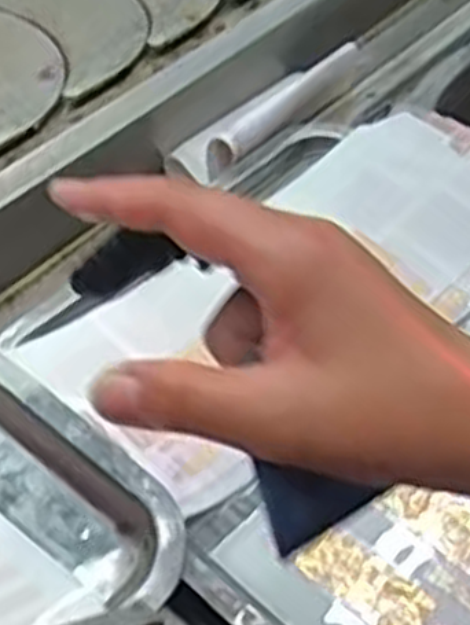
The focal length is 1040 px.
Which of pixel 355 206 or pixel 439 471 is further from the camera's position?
pixel 355 206

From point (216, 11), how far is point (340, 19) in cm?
9.2

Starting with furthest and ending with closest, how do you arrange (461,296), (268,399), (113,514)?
(461,296) → (113,514) → (268,399)

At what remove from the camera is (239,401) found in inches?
11.86

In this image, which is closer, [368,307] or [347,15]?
[368,307]

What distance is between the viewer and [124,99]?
0.61m

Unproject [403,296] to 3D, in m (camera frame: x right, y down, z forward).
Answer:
(0.050, -0.005, 0.321)

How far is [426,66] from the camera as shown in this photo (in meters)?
0.70

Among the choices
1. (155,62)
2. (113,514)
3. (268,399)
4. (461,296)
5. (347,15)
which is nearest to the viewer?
(268,399)

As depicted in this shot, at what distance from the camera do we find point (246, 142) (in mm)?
614

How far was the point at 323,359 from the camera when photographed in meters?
0.30

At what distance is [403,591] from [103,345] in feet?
0.62

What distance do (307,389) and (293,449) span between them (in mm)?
18

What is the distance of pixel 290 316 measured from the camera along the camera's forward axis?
12.13 inches

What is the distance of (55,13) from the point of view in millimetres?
687

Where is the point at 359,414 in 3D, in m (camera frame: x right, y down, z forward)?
(0.035, 0.028, 0.302)

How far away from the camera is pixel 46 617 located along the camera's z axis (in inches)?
15.20

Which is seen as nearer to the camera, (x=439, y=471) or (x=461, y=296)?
(x=439, y=471)

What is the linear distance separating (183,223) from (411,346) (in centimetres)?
7.7

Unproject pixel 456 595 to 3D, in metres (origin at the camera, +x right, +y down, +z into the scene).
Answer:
(0.091, 0.117, 0.458)

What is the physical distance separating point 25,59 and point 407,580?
15.56 inches

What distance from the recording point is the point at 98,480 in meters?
0.42

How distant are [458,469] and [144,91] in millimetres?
368
